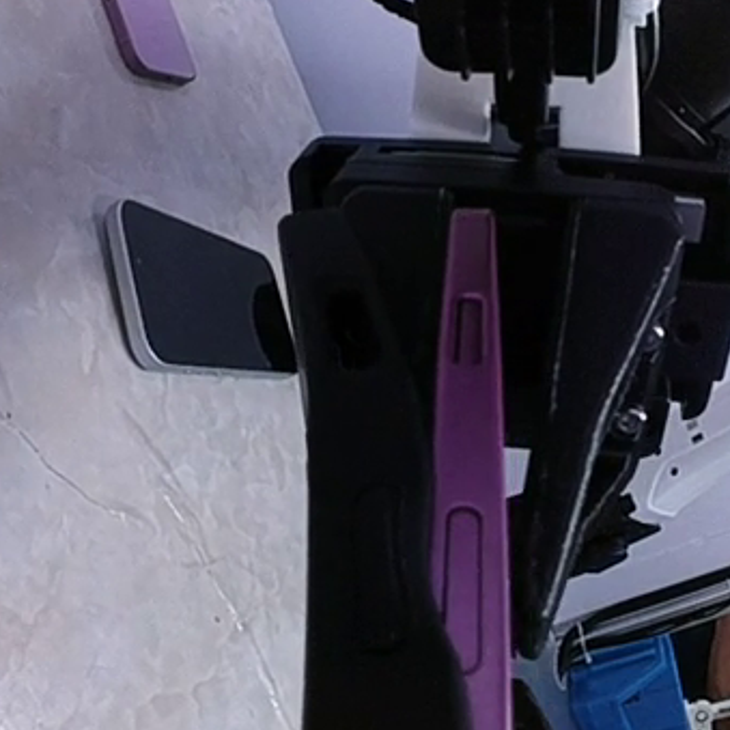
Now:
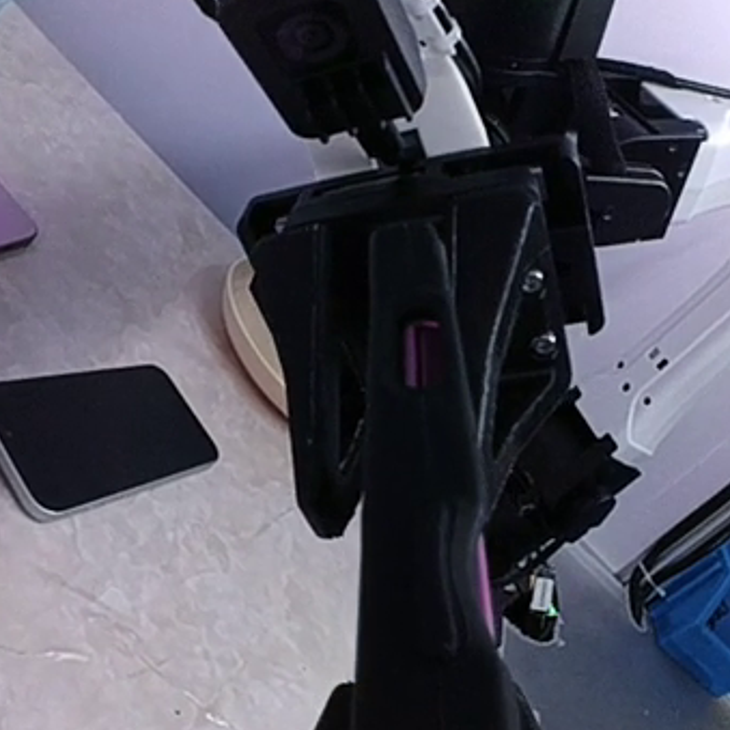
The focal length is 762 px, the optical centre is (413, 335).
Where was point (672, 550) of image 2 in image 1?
[613, 623]
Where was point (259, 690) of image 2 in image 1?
[286, 621]
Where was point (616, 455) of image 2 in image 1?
[634, 515]
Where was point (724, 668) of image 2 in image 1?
out of view
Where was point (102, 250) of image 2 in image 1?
[238, 124]
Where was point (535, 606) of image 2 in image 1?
hidden
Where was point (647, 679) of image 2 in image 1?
out of view
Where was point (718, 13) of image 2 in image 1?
out of view
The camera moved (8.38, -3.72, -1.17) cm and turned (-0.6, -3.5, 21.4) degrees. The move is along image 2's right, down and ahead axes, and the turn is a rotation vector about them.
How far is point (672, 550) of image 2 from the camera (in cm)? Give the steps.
Match in image 1: (613, 623)
Lens distortion: too large to triangulate
Depth by eye ≈ 78.7 cm
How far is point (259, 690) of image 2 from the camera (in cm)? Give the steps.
Match in image 1: (286, 621)
Lens distortion: too large to triangulate
Depth by eye ≈ 32.4 cm
